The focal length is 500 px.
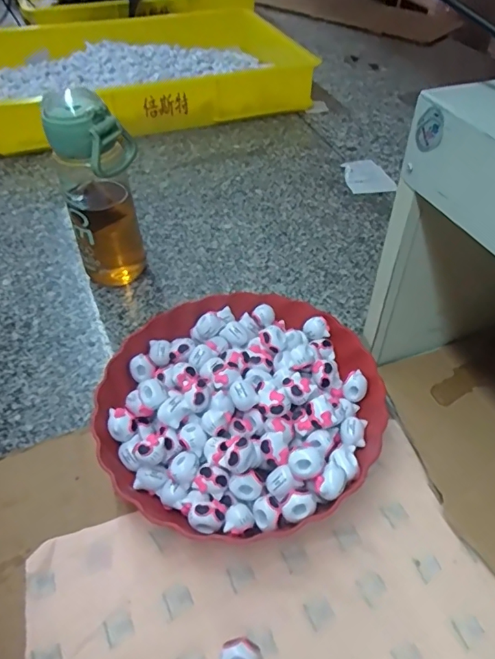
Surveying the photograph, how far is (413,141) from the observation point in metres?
0.319

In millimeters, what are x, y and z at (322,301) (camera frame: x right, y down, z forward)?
(89, -33, 580)

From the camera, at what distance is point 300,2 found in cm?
135.7

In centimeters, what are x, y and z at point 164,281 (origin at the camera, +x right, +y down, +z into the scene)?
(-9.9, -5.8, 60.3)

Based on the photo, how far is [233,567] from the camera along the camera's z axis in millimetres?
379

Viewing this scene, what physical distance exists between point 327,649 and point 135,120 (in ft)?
2.533

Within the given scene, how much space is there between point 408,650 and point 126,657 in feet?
0.615

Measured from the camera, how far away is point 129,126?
816mm

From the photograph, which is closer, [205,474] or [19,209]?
[205,474]

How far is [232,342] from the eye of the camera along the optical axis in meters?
0.480

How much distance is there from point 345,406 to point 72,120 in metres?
0.357

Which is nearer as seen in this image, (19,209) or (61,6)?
(19,209)

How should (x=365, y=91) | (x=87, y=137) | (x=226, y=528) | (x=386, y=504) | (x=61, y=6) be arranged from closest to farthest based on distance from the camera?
(x=226, y=528)
(x=386, y=504)
(x=87, y=137)
(x=365, y=91)
(x=61, y=6)

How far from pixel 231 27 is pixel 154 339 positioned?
3.127 ft

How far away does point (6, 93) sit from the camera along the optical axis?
945mm

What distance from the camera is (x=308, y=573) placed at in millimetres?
376

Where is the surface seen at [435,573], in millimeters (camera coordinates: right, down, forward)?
(140, 180, 370)

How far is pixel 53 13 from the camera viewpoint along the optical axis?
1117 millimetres

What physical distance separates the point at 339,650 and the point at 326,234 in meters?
0.473

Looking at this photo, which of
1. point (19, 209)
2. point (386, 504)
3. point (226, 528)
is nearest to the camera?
point (226, 528)

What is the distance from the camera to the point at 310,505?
1.195 feet

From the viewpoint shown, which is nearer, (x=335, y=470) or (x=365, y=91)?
(x=335, y=470)

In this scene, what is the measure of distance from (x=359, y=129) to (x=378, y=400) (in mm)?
621
